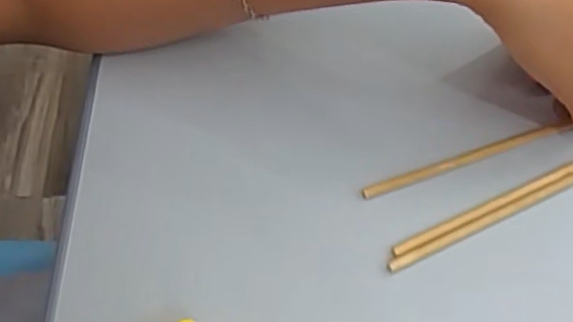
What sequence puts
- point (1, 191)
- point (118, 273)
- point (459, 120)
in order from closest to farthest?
point (118, 273) → point (459, 120) → point (1, 191)

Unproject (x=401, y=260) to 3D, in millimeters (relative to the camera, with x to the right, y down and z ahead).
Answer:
(53, 45, 291)

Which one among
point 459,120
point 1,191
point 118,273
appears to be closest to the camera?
point 118,273

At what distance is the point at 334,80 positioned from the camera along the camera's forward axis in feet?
1.102

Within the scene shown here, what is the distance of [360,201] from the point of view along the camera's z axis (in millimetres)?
304

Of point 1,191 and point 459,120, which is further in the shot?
point 1,191

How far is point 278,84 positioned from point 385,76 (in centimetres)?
5.7

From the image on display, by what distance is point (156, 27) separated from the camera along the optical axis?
0.314 m

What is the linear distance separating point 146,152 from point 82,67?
0.826 meters

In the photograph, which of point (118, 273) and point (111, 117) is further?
point (111, 117)

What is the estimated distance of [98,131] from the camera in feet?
1.061

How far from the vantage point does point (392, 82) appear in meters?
0.335

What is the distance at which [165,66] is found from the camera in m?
0.342

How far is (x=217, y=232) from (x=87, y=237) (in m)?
0.058

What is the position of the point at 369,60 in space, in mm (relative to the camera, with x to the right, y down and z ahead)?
(44, -54, 340)

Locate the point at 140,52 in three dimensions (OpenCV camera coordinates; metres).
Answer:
(-0.075, -0.056, 0.341)

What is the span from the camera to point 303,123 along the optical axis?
1.069 feet

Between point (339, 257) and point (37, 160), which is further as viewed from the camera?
point (37, 160)

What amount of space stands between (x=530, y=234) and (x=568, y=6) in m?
0.109

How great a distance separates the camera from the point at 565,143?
31.4 cm

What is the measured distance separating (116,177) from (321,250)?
10.3 centimetres

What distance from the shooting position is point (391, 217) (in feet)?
0.985

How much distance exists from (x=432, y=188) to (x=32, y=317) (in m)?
0.280
